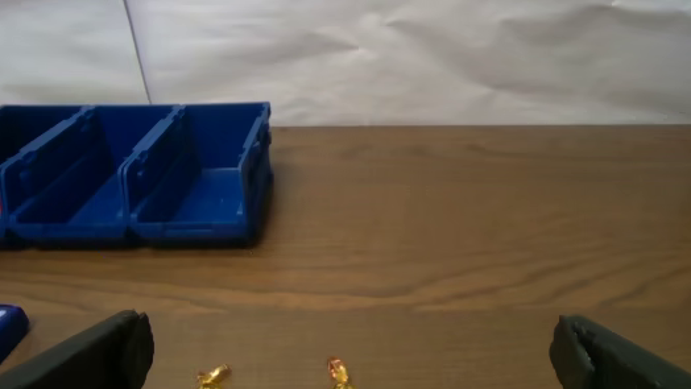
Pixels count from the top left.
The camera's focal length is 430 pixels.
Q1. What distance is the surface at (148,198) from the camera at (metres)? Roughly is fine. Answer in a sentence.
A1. The surface at (148,198) sits 0.38m from the camera.

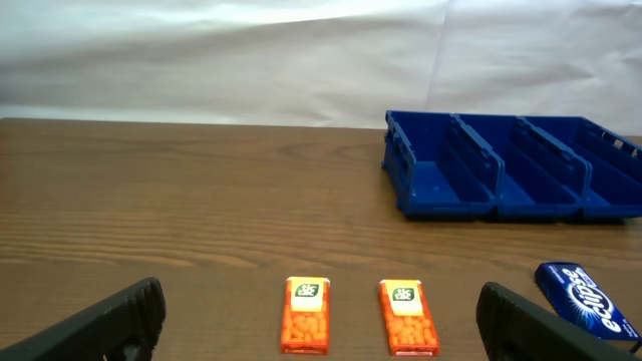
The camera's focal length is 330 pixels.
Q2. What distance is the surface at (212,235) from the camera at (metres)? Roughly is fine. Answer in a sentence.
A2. The surface at (212,235) sits 0.36m from the camera.

